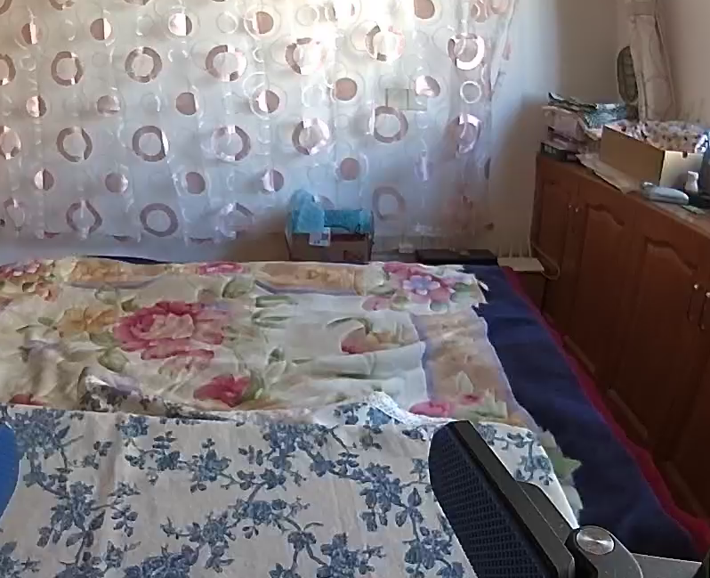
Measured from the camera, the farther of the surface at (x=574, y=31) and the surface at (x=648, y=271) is the surface at (x=574, y=31).
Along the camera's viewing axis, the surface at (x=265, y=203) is 7 feet out.
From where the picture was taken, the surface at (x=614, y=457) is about 3 feet away.
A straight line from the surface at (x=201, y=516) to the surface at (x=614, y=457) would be 2 feet long.
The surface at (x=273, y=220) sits 7 feet from the camera.
